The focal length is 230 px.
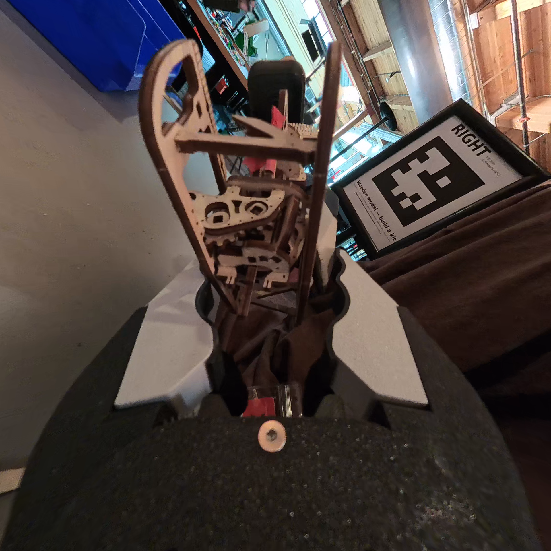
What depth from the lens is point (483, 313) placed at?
0.241 meters

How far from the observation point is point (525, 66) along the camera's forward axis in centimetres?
282.8

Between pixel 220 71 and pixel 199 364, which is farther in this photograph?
pixel 220 71

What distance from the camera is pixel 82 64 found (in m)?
0.280

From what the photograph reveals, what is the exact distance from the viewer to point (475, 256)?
283mm

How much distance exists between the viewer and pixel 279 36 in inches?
175.11

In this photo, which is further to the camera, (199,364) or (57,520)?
(199,364)

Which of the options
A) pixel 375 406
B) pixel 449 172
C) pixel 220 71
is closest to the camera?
pixel 375 406

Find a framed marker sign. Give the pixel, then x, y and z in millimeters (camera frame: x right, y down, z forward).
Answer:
[432,178], at (330, -203, 486)

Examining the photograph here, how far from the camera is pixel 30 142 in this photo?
18.8cm

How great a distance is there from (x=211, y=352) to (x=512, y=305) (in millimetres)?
303

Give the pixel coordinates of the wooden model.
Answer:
(238, 208)

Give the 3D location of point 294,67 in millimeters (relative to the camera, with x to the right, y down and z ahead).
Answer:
(14, -155, 173)

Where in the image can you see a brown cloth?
(462, 283)

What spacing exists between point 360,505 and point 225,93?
2.813 metres

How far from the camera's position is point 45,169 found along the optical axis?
18.6cm

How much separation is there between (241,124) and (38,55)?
1.121 ft

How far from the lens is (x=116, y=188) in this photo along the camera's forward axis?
23.6cm

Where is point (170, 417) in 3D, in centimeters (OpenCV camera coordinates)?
(-2.8, 3.8, 6.1)

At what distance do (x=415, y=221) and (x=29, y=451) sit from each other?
589 mm
